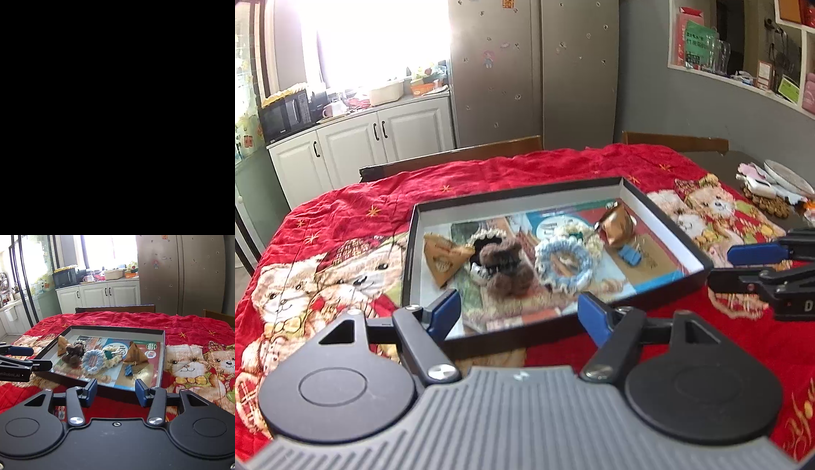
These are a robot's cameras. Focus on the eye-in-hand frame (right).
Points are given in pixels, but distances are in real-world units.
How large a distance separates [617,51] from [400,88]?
1.34 meters

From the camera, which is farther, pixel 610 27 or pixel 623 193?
pixel 610 27

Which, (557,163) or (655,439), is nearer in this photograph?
(655,439)

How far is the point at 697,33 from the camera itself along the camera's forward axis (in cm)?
75.5

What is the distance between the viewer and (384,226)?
0.37 m

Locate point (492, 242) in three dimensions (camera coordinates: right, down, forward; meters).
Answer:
(-0.034, 0.014, 0.304)

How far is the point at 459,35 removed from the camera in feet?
3.17

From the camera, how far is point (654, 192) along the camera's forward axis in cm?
43.3

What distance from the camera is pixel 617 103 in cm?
145.8

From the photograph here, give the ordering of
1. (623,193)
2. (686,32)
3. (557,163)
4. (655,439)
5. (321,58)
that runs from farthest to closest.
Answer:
(321,58), (686,32), (557,163), (623,193), (655,439)

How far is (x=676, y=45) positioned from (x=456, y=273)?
1.35 meters

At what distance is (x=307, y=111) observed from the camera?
1.16 m

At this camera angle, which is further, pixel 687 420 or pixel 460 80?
pixel 460 80

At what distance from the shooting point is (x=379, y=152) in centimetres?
148.5

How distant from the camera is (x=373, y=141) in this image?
143.3cm

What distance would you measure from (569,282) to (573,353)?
0.232 ft

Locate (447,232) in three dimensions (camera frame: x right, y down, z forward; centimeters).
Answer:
(-9.8, 0.4, 34.5)

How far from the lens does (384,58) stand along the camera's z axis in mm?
1485

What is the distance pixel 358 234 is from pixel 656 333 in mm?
407

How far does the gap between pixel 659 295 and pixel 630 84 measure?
146.9cm

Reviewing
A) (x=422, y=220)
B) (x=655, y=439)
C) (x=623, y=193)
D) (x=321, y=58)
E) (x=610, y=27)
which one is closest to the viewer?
(x=655, y=439)

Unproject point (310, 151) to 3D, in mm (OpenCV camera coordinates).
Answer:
(-1380, -514, 1293)

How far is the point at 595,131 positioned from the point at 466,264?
1.38 meters
